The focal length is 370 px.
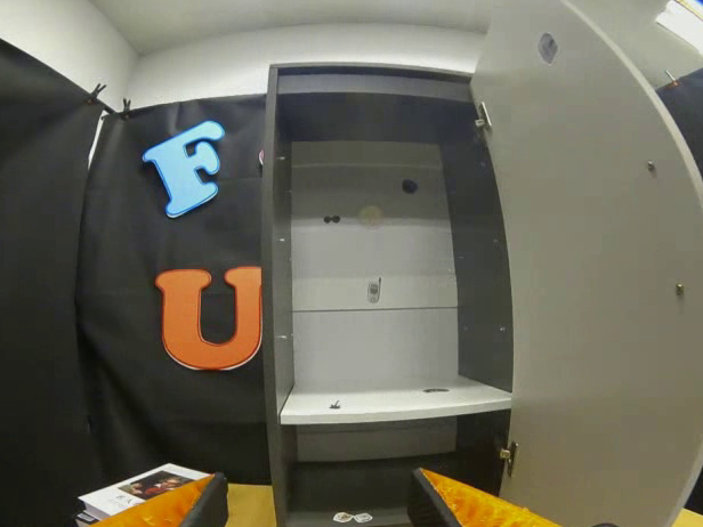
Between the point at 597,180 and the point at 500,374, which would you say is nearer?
the point at 597,180

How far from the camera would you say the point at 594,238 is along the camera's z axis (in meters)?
0.324

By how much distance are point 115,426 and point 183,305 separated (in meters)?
0.449

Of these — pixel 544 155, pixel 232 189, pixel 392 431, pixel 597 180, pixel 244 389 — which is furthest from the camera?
pixel 232 189

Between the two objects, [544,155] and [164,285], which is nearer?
[544,155]

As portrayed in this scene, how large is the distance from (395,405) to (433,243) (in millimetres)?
425

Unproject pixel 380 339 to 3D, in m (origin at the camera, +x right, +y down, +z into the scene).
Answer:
(0.060, 0.173, 0.722)

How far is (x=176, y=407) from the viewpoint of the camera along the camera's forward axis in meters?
0.785

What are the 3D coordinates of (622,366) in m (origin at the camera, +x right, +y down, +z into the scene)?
(0.261, 0.097, 0.264)

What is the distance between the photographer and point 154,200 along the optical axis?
956 millimetres

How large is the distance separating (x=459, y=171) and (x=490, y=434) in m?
0.555

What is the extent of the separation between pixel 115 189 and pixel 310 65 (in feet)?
2.422

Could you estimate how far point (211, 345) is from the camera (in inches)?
32.76

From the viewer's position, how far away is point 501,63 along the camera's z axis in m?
0.457

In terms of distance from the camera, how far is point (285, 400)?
49.8cm

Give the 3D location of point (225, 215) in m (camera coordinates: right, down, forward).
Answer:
(-0.344, -0.161, 0.962)

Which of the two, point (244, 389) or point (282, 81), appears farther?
point (244, 389)

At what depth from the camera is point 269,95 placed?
0.542 metres

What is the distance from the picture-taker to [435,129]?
71.0 centimetres

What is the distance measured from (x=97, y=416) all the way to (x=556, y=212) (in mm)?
1136

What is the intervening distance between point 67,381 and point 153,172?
73.1 cm

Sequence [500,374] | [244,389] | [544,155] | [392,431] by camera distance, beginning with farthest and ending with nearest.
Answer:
[244,389], [392,431], [500,374], [544,155]

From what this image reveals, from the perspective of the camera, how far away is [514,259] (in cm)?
49.7
